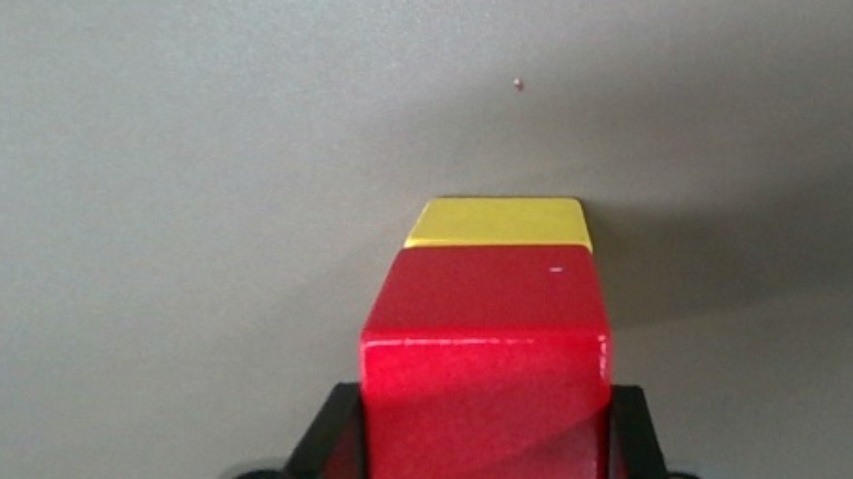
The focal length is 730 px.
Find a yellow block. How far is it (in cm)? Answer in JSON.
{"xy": [453, 219], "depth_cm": 21.6}
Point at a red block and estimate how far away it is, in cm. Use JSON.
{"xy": [485, 338], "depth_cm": 14.7}
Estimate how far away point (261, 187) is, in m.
0.236
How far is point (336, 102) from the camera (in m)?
0.232
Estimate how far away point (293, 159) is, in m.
0.235
